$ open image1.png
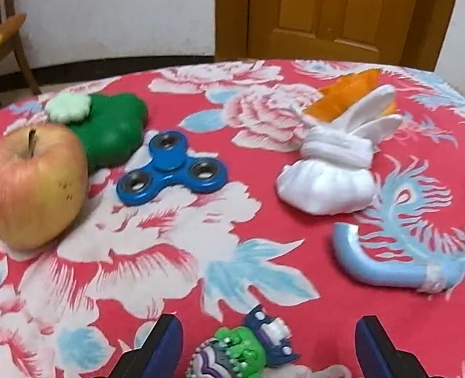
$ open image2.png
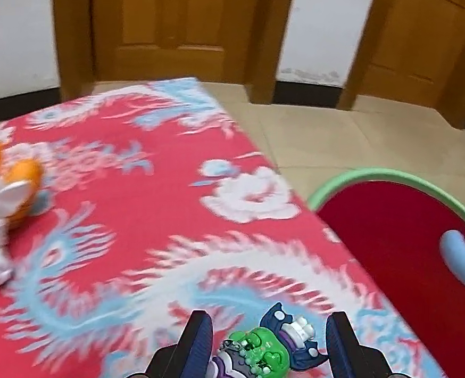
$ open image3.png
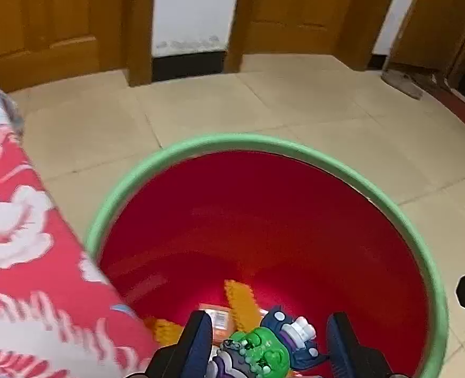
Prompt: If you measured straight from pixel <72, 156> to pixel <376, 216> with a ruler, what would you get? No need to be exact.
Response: Looks like 1038 millimetres.

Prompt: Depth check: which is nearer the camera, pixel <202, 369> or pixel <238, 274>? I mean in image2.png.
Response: Pixel <202, 369> is closer.

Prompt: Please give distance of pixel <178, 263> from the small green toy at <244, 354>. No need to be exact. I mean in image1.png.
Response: Somewhere around 67 millimetres.

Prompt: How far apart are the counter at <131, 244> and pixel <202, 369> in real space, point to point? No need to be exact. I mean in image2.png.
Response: ~133 millimetres

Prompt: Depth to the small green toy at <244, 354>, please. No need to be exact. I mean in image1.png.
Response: I'd estimate 120 millimetres.

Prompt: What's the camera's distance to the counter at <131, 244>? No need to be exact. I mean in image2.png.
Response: Roughly 212 millimetres from the viewpoint.

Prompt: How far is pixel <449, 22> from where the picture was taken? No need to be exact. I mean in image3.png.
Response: Depth: 1769 millimetres.

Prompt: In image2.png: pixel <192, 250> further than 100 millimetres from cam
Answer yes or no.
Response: yes

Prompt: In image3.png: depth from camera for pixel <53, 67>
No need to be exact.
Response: Approximately 1317 millimetres.

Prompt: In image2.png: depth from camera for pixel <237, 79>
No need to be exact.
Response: It's about 1657 millimetres away.

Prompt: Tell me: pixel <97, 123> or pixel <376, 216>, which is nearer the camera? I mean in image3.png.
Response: Pixel <376, 216>, by the look of it.

